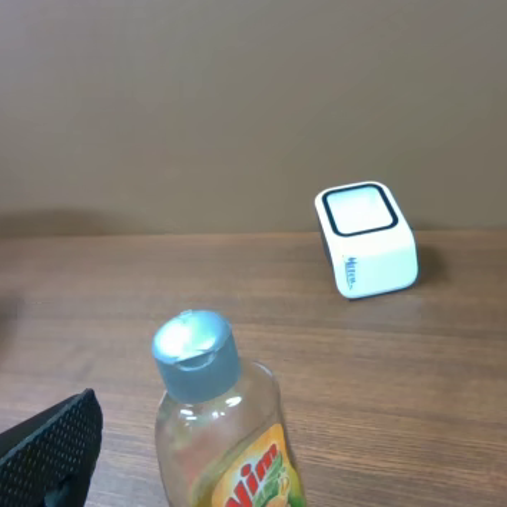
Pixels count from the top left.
In this image, is the bottle near <225, 457> less than 270 mm from the tips of the fingers? Answer: Yes.
